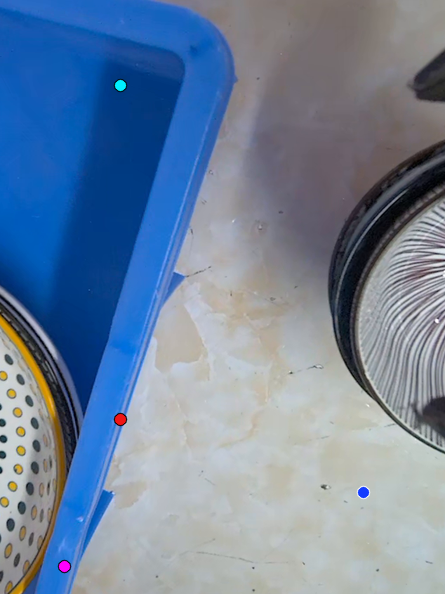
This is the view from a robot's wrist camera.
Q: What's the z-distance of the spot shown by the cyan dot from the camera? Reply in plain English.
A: The spot shown by the cyan dot is at a depth of 8.7 inches.
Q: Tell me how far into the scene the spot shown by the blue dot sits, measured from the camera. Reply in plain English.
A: The estimated depth of the spot shown by the blue dot from the camera is 11.3 inches.
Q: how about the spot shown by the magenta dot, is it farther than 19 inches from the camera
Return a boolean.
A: false
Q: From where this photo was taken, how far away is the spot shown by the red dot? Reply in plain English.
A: The spot shown by the red dot lies at roughly 6.9 inches from the camera.
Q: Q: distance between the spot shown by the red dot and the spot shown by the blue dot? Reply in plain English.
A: Measured point to point, the spot shown by the red dot and the spot shown by the blue dot are 6.6 inches apart.
